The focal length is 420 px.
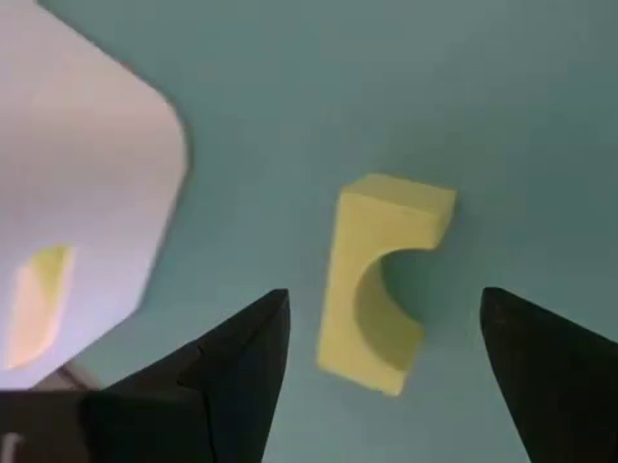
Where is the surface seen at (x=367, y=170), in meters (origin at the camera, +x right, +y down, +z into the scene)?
(0.021, -0.022, 0.150)

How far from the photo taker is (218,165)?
7.18 inches

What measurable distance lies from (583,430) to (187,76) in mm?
174

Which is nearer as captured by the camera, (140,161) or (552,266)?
(552,266)

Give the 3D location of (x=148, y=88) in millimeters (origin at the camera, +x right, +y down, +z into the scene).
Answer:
(-66, -60, 179)

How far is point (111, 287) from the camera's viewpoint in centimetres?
18.8

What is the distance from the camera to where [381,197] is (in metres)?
0.120

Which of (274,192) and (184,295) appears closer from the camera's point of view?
(274,192)

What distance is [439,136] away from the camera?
0.134 meters

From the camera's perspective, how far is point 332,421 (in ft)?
0.654

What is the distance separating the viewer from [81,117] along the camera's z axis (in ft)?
0.468

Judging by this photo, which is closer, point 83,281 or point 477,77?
point 477,77

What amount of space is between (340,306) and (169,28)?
13.0 cm

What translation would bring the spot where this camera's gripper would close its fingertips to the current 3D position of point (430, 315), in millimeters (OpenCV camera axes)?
(27, 13, 48)

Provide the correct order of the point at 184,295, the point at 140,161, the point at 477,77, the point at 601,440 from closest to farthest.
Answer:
the point at 601,440 < the point at 477,77 < the point at 140,161 < the point at 184,295

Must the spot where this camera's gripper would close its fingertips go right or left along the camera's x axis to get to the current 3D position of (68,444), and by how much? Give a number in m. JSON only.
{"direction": "left", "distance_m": 0.040}

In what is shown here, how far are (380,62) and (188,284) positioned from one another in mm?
144

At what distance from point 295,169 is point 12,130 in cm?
8.8

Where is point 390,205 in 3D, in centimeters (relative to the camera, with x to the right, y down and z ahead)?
(2.3, -0.7, 11.6)

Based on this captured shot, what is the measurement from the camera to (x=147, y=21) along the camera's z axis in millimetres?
176

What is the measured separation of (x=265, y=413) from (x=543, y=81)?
0.114 metres

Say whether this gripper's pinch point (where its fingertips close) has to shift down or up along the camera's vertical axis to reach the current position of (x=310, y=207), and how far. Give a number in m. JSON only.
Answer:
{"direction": "up", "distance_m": 0.029}

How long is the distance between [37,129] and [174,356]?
95mm

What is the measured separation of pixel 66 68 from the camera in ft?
0.524

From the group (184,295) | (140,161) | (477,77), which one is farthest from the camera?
(184,295)

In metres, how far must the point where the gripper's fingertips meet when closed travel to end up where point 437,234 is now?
0.026

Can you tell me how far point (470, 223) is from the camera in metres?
0.137
